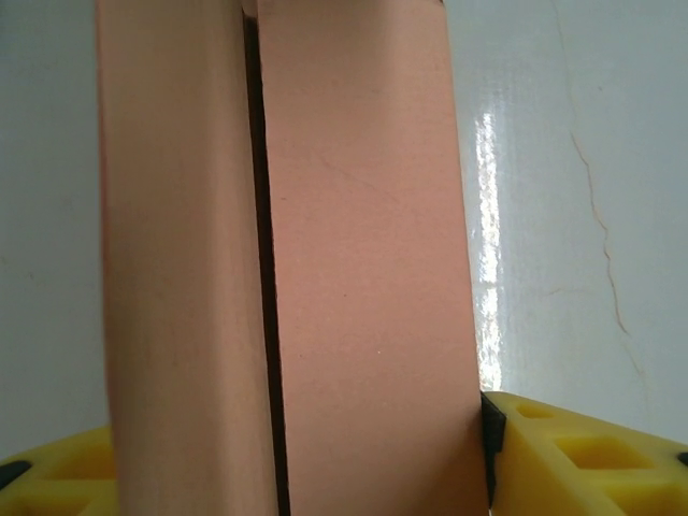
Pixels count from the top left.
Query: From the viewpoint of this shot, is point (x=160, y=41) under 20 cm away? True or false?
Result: True.
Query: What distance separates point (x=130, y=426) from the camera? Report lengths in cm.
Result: 6.3 cm.
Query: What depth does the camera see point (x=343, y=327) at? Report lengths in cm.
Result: 7.6 cm.
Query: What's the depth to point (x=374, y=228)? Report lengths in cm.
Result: 7.8 cm.
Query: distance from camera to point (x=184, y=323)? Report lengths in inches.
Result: 2.6 in.
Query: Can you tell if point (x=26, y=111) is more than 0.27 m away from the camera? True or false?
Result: False.
